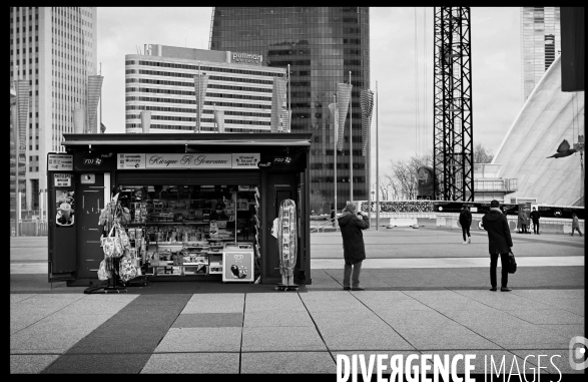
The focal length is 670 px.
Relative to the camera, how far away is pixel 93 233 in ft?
49.6

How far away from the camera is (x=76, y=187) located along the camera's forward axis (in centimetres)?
1511

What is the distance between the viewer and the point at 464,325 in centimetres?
946

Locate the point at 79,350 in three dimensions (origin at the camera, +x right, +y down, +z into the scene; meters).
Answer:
(-2.50, 1.86, 7.79)

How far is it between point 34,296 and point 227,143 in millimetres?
4861

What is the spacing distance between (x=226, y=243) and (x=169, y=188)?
1.84m

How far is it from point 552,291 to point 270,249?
6.03 metres

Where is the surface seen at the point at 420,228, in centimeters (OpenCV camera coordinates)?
(1041, 306, 5487)

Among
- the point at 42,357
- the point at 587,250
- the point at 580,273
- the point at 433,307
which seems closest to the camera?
the point at 587,250

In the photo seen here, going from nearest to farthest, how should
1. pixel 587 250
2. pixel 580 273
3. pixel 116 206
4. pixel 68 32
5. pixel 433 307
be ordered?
1. pixel 587 250
2. pixel 433 307
3. pixel 116 206
4. pixel 580 273
5. pixel 68 32

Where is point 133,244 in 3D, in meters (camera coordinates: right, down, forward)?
(-3.61, 1.20, 15.01)

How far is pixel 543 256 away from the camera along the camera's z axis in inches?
888

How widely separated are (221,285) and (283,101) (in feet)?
80.6

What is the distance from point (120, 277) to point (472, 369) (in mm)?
8870

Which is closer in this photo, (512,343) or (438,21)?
(512,343)

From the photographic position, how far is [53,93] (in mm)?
55971

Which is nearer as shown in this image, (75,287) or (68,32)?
(75,287)

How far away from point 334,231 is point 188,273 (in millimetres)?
35358

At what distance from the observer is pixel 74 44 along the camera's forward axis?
37.8m

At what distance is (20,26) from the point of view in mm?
42582

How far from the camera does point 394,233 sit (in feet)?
143

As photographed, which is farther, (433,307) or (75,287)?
(75,287)

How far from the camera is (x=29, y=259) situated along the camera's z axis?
22428 millimetres
